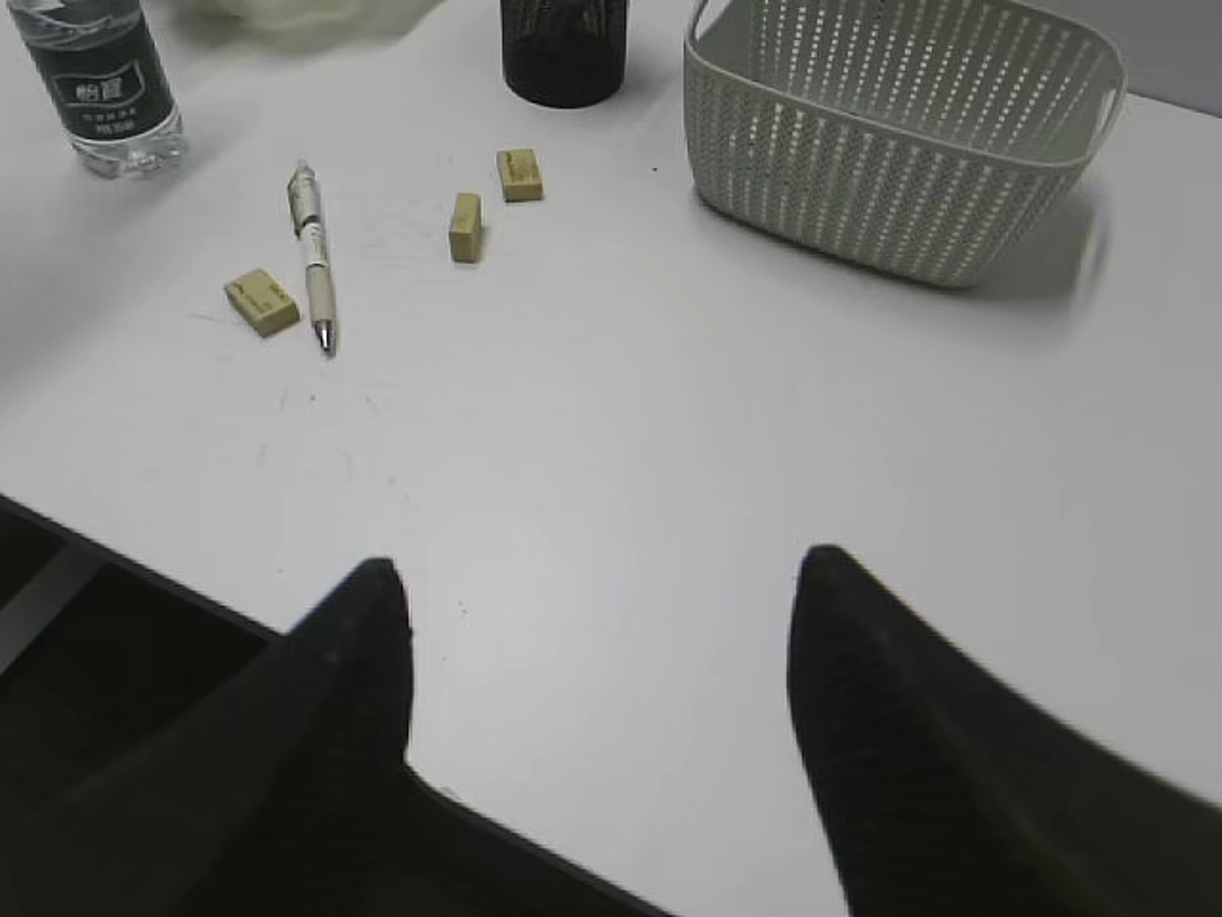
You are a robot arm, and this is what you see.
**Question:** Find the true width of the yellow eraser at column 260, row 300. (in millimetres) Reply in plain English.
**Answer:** Edge to edge, the yellow eraser at column 260, row 300 spans 23 mm.

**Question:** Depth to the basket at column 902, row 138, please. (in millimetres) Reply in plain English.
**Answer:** The estimated depth of the basket at column 902, row 138 from the camera is 424 mm.

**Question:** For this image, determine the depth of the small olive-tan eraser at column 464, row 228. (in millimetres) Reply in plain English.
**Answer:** The z-distance from the camera to the small olive-tan eraser at column 464, row 228 is 477 mm.

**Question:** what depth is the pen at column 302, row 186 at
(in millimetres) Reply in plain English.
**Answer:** From the lens, the pen at column 302, row 186 is about 509 mm away.

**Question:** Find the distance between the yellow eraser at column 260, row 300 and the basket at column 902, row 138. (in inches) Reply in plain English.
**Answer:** Measured point to point, the yellow eraser at column 260, row 300 and the basket at column 902, row 138 are 12.1 in apart.

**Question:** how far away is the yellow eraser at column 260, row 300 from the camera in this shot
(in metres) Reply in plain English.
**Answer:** The distance from the camera to the yellow eraser at column 260, row 300 is 0.450 m.

